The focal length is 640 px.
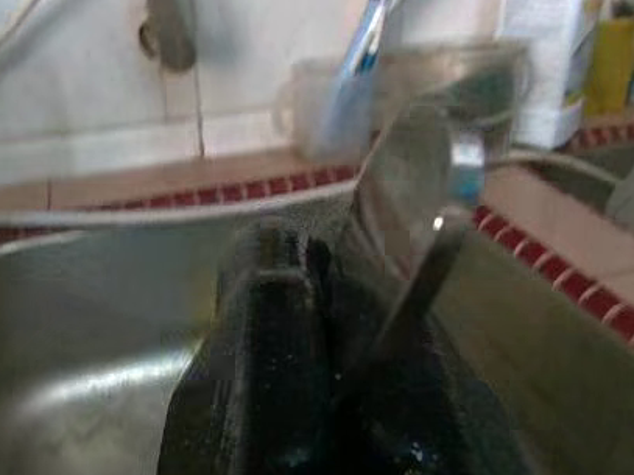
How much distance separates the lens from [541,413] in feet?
1.432

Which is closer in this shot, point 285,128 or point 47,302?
point 47,302

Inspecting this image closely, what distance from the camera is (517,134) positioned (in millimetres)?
579

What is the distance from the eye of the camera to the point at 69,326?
48.3cm

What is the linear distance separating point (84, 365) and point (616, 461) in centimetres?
38.1

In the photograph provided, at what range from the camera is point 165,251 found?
1.595 ft

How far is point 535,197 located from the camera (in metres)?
0.501

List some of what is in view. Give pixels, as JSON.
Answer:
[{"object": "metal spoon", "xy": [416, 198]}]

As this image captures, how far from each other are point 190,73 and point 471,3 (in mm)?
274

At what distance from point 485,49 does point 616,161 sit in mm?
183

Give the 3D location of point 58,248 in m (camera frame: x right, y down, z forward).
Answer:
(-0.193, 0.008, 0.452)

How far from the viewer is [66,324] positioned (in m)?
0.481

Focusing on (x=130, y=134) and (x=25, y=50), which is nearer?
(x=25, y=50)

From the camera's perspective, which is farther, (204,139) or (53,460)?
(204,139)

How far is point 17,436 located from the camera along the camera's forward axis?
46.4 cm

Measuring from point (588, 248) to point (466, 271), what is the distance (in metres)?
0.089

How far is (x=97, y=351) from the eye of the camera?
1.654ft

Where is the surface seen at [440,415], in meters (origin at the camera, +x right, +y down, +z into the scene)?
(0.012, 0.017, 0.063)
